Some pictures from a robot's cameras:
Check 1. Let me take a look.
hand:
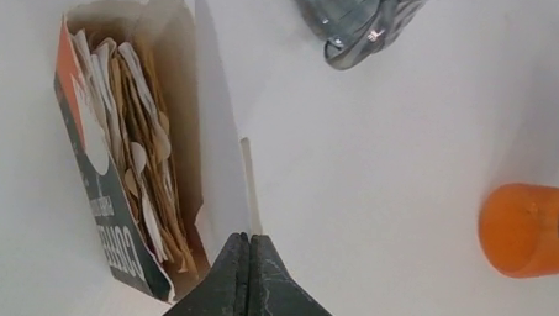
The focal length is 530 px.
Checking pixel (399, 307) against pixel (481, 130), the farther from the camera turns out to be pixel (481, 130).
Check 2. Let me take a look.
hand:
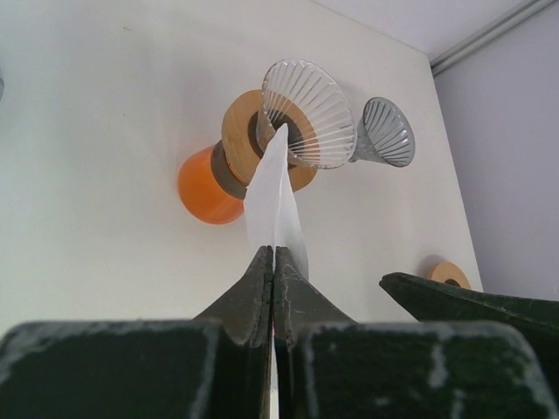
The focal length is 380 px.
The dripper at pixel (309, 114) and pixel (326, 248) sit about 24.5 centimeters from each other.
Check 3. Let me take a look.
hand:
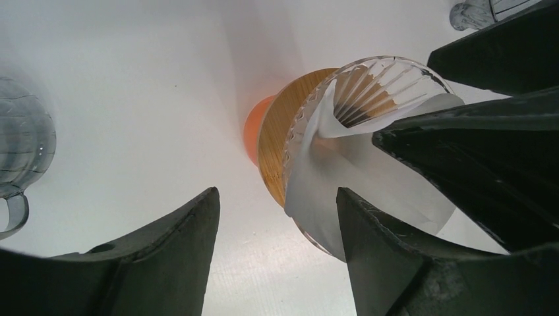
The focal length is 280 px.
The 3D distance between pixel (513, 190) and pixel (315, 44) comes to 25.3 centimeters.
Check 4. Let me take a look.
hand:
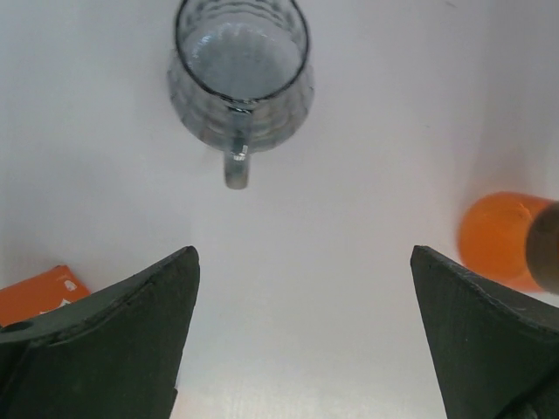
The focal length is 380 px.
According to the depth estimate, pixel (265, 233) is 31.4 centimeters from the camera.
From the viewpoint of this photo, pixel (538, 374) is 6.4 centimeters away.
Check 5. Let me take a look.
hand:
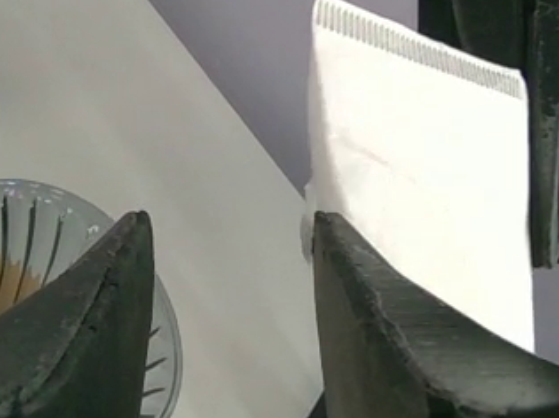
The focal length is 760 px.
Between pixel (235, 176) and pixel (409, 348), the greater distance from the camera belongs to pixel (235, 176).
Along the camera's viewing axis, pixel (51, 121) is 58.3 centimeters out.
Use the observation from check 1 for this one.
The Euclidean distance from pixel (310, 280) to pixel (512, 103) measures 28.8 centimeters.
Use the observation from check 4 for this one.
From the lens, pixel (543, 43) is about 34.4 centimeters away.
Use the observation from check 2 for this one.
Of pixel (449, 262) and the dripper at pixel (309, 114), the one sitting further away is pixel (449, 262).
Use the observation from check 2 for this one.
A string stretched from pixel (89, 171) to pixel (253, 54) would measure 30.1 centimeters.
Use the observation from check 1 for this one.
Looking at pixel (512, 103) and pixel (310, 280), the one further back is pixel (512, 103).
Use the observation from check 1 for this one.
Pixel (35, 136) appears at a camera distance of 32.6 centimeters.
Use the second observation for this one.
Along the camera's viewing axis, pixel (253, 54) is 55.2 centimeters out.
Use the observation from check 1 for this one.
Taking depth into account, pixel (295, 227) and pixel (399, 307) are 12.0 centimeters apart.
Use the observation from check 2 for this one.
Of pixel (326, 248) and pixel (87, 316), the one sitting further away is pixel (326, 248).
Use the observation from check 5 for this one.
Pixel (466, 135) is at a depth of 18.0 centimeters.
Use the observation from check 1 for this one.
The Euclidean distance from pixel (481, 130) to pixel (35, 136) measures 39.5 centimeters.
